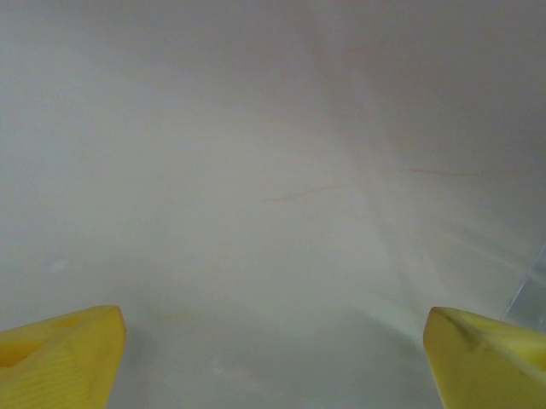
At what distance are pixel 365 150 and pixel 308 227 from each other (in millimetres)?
33

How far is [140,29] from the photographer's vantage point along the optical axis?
122 mm

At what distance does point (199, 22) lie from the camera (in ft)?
0.395

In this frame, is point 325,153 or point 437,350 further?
point 325,153

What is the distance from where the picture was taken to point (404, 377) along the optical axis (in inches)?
4.42

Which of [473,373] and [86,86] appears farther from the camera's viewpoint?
[86,86]

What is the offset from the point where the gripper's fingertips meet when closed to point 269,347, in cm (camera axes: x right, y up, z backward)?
(-0.2, -1.6, -2.2)

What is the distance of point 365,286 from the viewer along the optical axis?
4.49 inches

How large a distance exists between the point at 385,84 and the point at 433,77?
0.017 m

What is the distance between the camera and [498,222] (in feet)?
0.366

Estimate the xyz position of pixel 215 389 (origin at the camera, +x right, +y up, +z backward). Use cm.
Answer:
(-2.0, -6.5, -11.6)

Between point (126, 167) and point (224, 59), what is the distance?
0.172 ft

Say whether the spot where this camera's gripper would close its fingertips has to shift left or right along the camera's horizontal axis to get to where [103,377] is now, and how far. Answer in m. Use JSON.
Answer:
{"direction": "left", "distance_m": 0.044}

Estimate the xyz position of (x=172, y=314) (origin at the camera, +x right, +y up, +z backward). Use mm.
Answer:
(-35, -39, -118)

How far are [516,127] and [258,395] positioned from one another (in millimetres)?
127

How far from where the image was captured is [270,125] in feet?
0.386

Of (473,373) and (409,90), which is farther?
(409,90)

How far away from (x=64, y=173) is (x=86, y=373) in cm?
7.5

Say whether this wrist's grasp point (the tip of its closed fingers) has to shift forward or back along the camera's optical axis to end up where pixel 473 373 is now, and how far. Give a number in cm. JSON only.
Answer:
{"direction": "back", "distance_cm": 1.9}

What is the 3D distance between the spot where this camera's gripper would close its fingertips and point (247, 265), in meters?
0.028

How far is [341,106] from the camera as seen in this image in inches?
4.58

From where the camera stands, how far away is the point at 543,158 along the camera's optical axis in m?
0.111

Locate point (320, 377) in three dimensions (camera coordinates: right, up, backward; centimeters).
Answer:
(1.7, -5.9, -11.4)

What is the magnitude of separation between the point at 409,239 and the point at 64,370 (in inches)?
4.05

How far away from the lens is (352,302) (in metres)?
0.114
